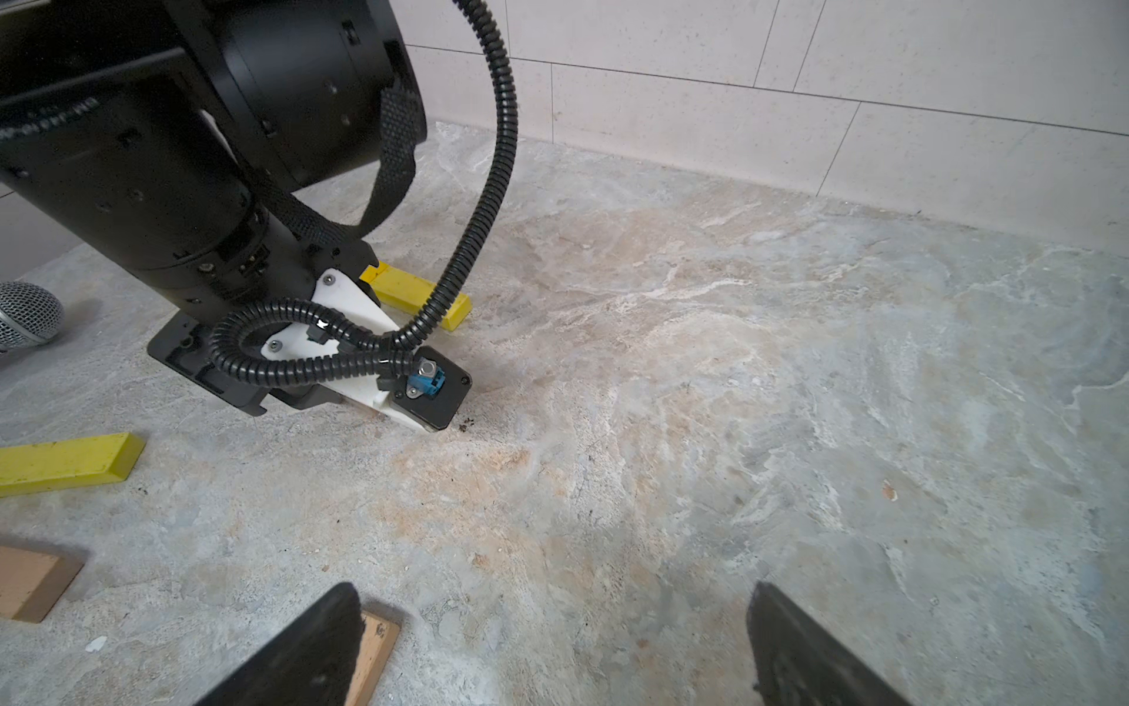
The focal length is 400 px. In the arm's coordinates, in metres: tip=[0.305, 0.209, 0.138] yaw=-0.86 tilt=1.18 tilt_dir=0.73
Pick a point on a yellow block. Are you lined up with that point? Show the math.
Yellow block: at (80, 462)
Spot straight below the gripper: (564, 672)
Offset right in the image ≈ -0.316 m
Offset up in the image ≈ 0.103 m
Image right, in the arm's axes = (cos(yaw), sin(yaw)) = (cos(-0.86), sin(-0.86)) = (0.652, -0.758)
Image up, in the arm's axes = (-sin(yaw), cos(yaw)) = (0.758, 0.652)
Move = offset right × image right + offset up × image up = -0.316 × (0.652, -0.758) + 0.103 × (0.758, 0.652) = (-0.128, 0.307) m
Goal = tip + move = (0.305, 0.209) + (-0.128, 0.307) = (0.177, 0.516) m
Distance to move = √((-0.128)² + 0.307²) = 0.333 m
Lined up (within 0.02 m)? 0.333 ≥ 0.02, so no
